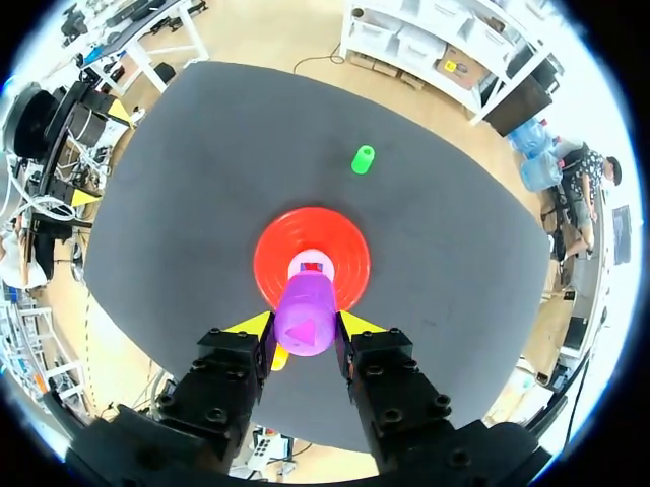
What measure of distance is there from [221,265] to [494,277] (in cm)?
51.8

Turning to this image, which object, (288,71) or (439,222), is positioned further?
(288,71)

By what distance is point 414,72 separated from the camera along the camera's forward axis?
968 millimetres

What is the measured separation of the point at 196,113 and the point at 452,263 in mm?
582

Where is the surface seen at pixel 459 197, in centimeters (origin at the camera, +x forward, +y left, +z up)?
(33.3, -27.7, 7.5)

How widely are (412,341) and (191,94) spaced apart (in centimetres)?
68.1

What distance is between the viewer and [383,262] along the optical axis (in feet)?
1.06

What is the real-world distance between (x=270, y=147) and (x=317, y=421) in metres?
0.51

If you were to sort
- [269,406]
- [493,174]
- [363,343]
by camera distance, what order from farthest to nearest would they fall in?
1. [493,174]
2. [269,406]
3. [363,343]

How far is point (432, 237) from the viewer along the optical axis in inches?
12.85

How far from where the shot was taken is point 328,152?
1.114ft

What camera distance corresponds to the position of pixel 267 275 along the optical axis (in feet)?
0.98

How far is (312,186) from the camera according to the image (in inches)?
13.16

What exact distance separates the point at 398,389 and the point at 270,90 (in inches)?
18.55

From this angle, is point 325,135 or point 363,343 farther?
point 325,135

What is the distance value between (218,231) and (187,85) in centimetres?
39.2

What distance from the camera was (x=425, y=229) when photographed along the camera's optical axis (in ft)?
1.07

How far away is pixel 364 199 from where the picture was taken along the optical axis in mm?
332

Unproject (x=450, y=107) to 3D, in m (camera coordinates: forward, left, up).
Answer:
(1.072, -0.967, 0.916)

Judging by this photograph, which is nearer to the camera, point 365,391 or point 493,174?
point 365,391

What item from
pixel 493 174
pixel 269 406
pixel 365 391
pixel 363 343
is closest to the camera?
pixel 365 391

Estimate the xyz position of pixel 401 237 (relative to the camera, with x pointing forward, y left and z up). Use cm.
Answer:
(32.7, -14.3, -0.2)

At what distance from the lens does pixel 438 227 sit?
32.8 cm
